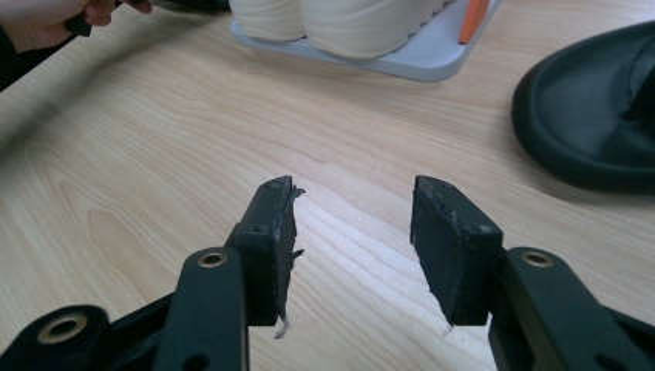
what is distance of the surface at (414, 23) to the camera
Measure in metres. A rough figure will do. Maybe 0.25 m.
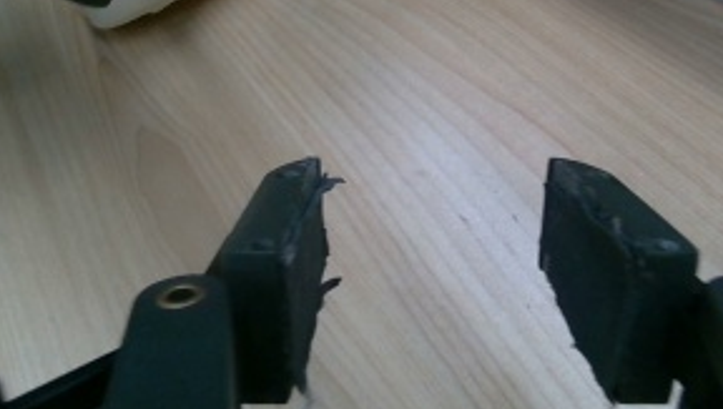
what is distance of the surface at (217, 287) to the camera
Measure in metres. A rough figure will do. Maybe 0.07 m.
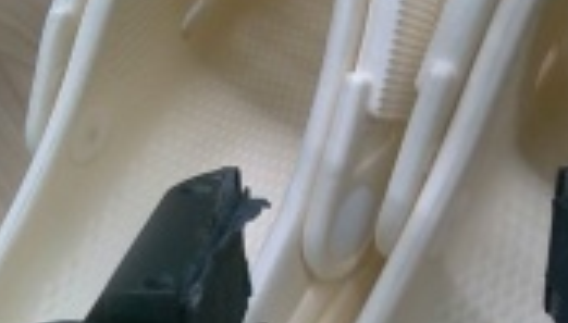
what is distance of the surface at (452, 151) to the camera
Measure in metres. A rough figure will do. Maybe 0.13 m.
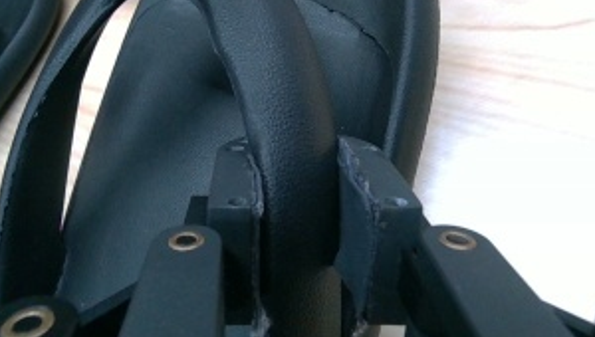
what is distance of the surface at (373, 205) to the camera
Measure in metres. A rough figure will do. Maybe 0.08 m.
